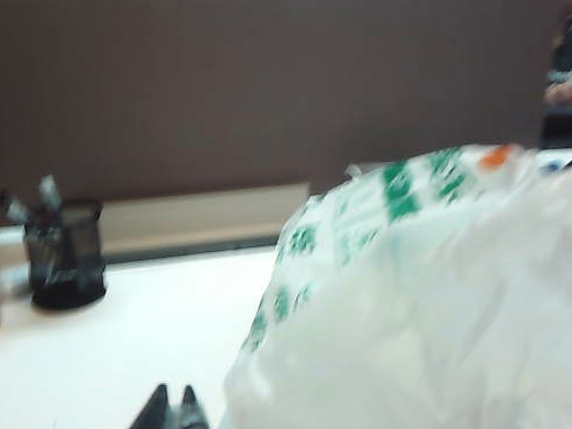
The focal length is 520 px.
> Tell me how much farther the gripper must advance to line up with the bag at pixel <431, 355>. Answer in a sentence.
The bag at pixel <431, 355> lies ahead of the gripper tips, along the gripper axis, by 15.8 centimetres.
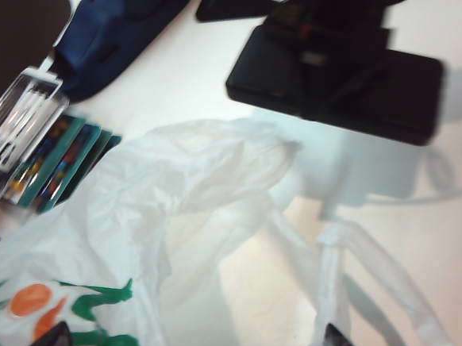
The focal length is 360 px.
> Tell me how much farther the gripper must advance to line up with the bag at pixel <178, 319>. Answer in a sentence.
The bag at pixel <178, 319> lies ahead of the gripper tips, along the gripper axis, by 16.7 centimetres.
